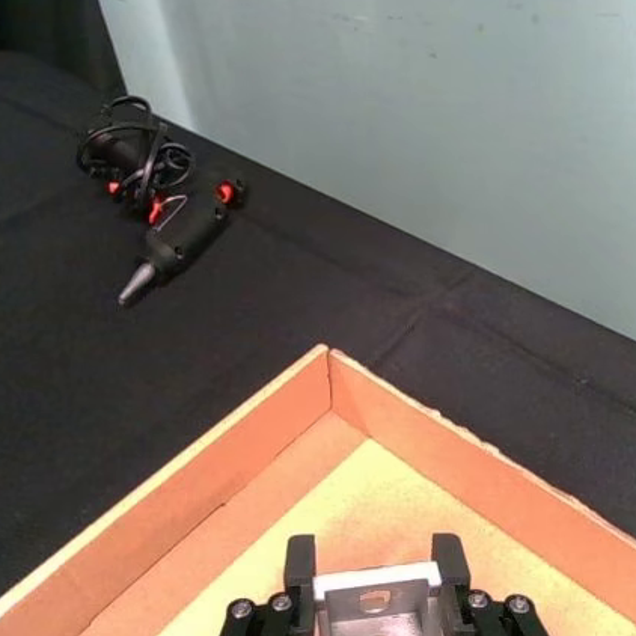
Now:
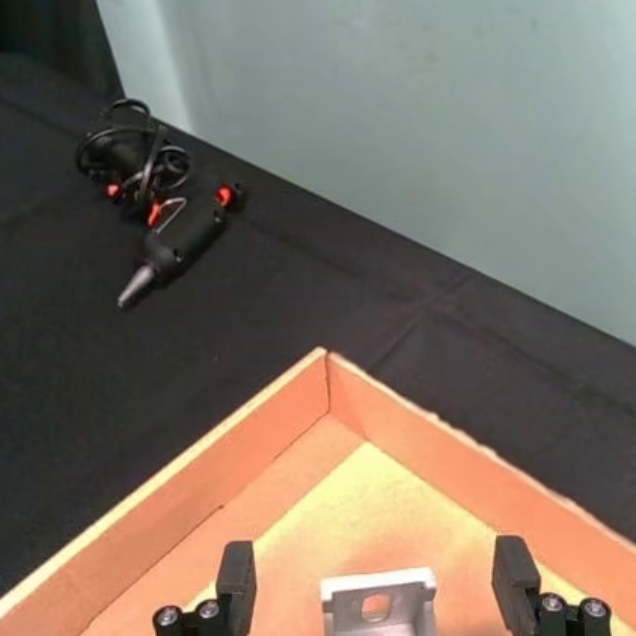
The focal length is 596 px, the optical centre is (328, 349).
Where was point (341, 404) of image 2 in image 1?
[343, 401]
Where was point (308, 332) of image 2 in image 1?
[309, 329]
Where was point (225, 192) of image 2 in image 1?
[226, 189]
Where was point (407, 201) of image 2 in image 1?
[410, 198]
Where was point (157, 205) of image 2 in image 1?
[158, 203]
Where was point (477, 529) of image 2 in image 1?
[480, 527]
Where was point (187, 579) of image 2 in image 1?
[189, 578]
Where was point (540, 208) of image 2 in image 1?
[543, 204]
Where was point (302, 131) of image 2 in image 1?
[304, 128]
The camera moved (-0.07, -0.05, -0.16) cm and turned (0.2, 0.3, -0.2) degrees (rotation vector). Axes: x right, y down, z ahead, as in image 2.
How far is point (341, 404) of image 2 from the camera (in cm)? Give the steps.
Match in image 1: (343, 401)
Lens distortion: small
Without the rotation = (343, 401) rotated by (-0.2, -0.3, 0.2) degrees = (340, 403)
Parallax in x = 340 - 341 = -1 px, too small to triangulate
Depth by eye ≈ 26.4 cm
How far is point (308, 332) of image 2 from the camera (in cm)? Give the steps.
Match in image 1: (309, 329)
Lens distortion: small
Without the rotation = (309, 329) rotated by (-0.2, -0.3, 0.2) degrees = (306, 331)
Parallax in x = 306 - 308 = -2 px, too small to triangulate
Depth by eye ≈ 31.6 cm
